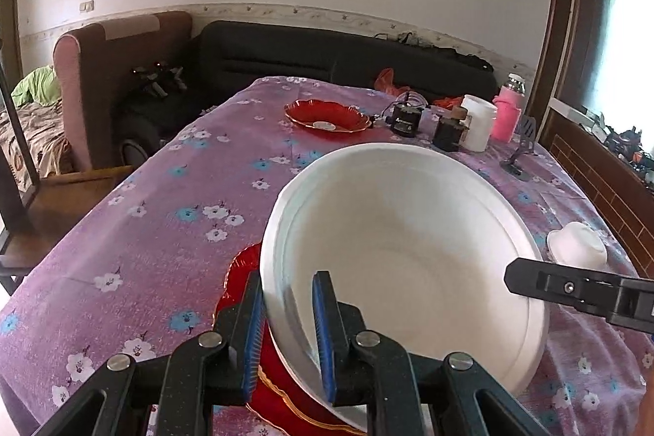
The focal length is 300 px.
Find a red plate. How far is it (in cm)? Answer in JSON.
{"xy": [320, 116], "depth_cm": 59.1}
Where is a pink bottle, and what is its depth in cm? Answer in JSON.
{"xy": [510, 100], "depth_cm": 59.9}
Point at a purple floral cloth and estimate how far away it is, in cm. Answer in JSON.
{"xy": [134, 281], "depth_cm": 23.1}
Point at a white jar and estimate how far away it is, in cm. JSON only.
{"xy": [482, 113], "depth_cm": 52.8}
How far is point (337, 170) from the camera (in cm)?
15.1
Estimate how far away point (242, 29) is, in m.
1.57
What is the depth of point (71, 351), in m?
0.16
